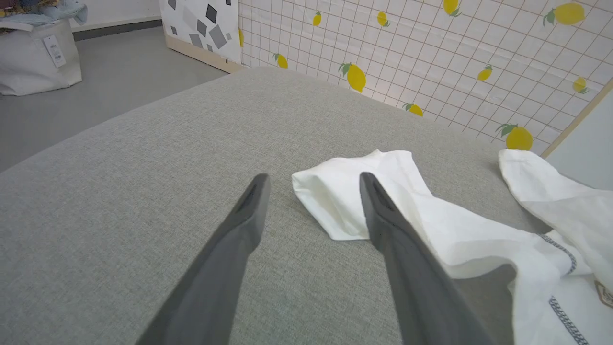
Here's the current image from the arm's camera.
Tell me the distance from the viewpoint to the spot at (120, 52). In centimetres, please. A rough figure will do. 124
For this image, determine the depth of the spot at (44, 174). In centimetres, please. A rough figure will do. 21
What's the additional depth of the white panel near (201, 24) compared with the spot at (196, 179) (centimetres)? A rough figure will do. 90
distance from camera to the spot at (87, 225) (centimetres)? A rough figure will do. 17
Hey, which is nearer the camera, the spot at (192, 17) or the spot at (83, 161)? spot at (83, 161)
Camera distance of the spot at (513, 36) (centimetres)? A rough figure will do. 63
need distance the white panel near (201, 24) to the spot at (44, 174)
In centimetres, please. A rough figure will do. 116
